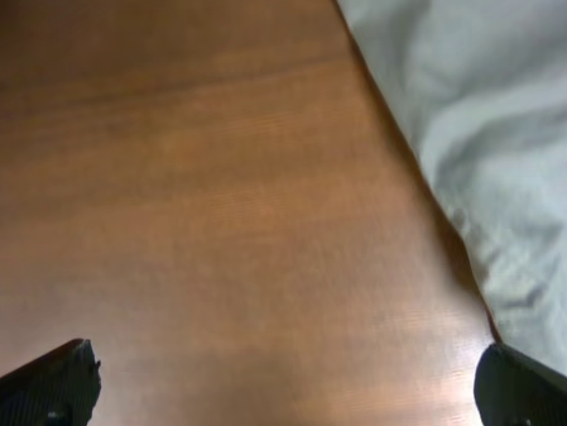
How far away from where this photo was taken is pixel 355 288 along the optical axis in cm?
29.2

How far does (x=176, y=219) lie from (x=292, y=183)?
0.089 metres

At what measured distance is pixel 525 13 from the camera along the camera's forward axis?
0.745ft

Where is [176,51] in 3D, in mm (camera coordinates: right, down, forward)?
(-76, -114, 289)

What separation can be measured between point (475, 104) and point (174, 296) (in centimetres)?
24.0

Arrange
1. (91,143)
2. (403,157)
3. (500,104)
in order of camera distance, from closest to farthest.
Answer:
(500,104)
(403,157)
(91,143)

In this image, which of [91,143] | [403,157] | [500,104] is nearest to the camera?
[500,104]

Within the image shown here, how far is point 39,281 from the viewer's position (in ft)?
1.043

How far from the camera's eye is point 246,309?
0.303 metres

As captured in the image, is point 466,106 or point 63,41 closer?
point 466,106

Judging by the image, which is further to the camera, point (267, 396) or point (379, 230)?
point (267, 396)

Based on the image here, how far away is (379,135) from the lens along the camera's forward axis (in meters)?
0.279

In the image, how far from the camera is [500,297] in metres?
0.238

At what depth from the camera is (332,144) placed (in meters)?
0.283

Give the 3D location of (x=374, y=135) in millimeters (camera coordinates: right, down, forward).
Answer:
(62, -53, 280)

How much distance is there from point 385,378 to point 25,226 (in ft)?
0.966

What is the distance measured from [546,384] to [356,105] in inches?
9.14

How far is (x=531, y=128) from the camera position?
232 millimetres

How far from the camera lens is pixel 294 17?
10.93 inches

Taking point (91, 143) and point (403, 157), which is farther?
point (91, 143)

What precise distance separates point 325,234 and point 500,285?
0.114 m

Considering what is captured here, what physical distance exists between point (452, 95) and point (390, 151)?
2.26 inches

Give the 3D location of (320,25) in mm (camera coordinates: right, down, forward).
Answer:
(25, -126, 276)
